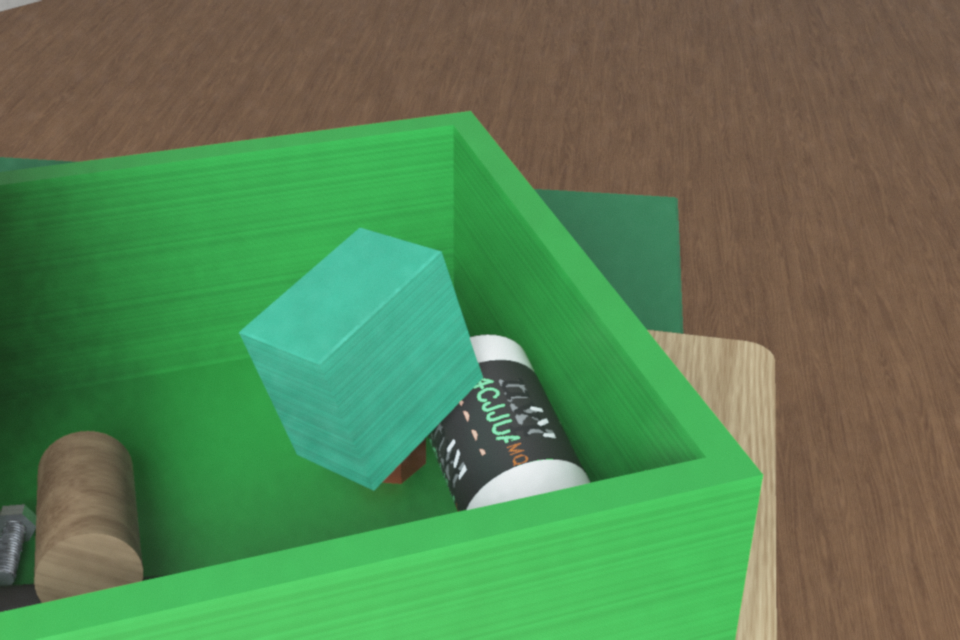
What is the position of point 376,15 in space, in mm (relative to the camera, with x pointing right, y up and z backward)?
(-280, 825, -3465)

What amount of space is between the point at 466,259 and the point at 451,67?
2.58m

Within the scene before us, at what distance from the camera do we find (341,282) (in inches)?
18.47

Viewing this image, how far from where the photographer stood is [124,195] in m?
0.60

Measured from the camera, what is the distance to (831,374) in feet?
6.84

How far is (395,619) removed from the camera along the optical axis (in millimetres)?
394

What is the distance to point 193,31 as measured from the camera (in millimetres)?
3351

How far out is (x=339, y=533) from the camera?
559mm

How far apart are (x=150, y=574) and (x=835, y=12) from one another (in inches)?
130.95

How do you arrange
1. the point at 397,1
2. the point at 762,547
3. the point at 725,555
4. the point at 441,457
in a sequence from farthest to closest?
the point at 397,1, the point at 762,547, the point at 441,457, the point at 725,555

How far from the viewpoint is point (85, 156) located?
272.7 centimetres

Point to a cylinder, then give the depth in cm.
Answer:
[85, 518], 48.2 cm

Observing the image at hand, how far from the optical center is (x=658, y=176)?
2.67 m

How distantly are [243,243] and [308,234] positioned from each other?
0.107 feet

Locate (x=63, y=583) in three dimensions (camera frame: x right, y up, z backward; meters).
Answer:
(-0.156, -0.098, -0.478)

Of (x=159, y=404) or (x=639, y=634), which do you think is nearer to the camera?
(x=639, y=634)

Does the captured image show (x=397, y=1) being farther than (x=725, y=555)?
Yes

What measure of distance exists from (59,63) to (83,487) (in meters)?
2.89
